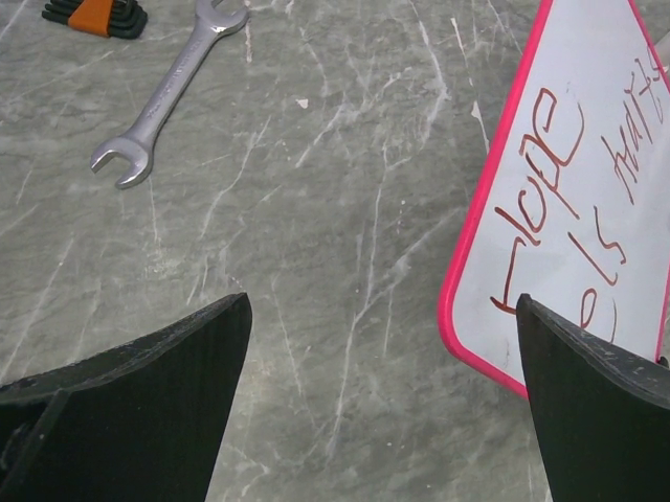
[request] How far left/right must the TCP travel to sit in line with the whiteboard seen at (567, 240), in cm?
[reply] Right 11.4 cm
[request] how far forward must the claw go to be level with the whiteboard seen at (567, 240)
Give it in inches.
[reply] 4.5 in
